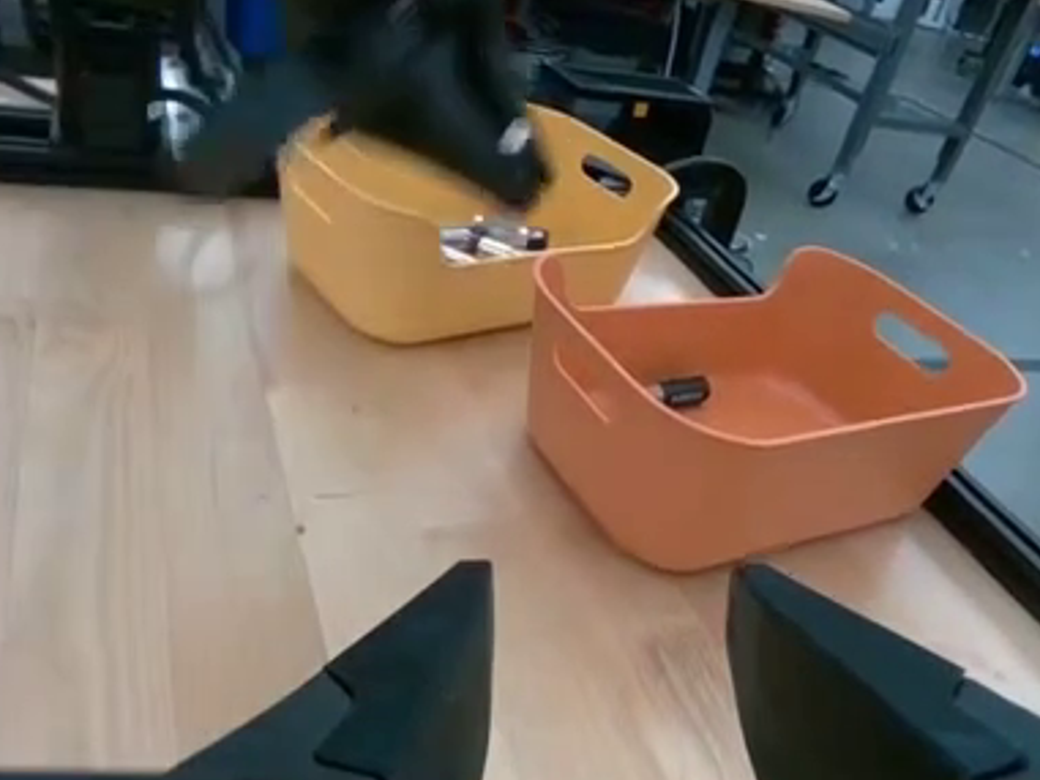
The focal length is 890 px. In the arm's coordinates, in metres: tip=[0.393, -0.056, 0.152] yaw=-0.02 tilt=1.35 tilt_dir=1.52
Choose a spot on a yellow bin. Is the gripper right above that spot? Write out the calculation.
Yellow bin: at (372, 203)
Spot straight below the gripper: below the picture
Gap right in the picture ≈ -0.074 m
Gap up in the picture ≈ 0.311 m
Picture right, in the arm's axes = (cos(yaw), sin(yaw)) = (cos(-0.02), sin(-0.02)) = (1.000, -0.020)
Picture up, in the arm's axes = (-sin(yaw), cos(yaw)) = (0.020, 1.000)
Move = gap right × picture right + gap up × picture up = -0.074 × (1.000, -0.020) + 0.311 × (0.020, 1.000) = (-0.068, 0.312) m
Target = tip + move = (0.393, -0.056) + (-0.068, 0.312) = (0.325, 0.256) m
Distance to move = √((-0.068)² + 0.312²) = 0.319 m
Lined up (within 0.02 m)? 0.319 ≥ 0.02, so no
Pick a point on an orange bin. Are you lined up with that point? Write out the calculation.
Orange bin: at (765, 456)
Spot straight below the gripper: below the picture
Gap right in the picture ≈ 0.088 m
Gap up in the picture ≈ 0.183 m
Picture right, in the arm's axes = (cos(yaw), sin(yaw)) = (cos(-0.02), sin(-0.02)) = (1.000, -0.020)
Picture up, in the arm's axes = (-sin(yaw), cos(yaw)) = (0.020, 1.000)
Move = gap right × picture right + gap up × picture up = 0.088 × (1.000, -0.020) + 0.183 × (0.020, 1.000) = (0.092, 0.181) m
Target = tip + move = (0.393, -0.056) + (0.092, 0.181) = (0.485, 0.125) m
Distance to move = √(0.092² + 0.181²) = 0.203 m
Lined up (within 0.02 m)? 0.203 ≥ 0.02, so no
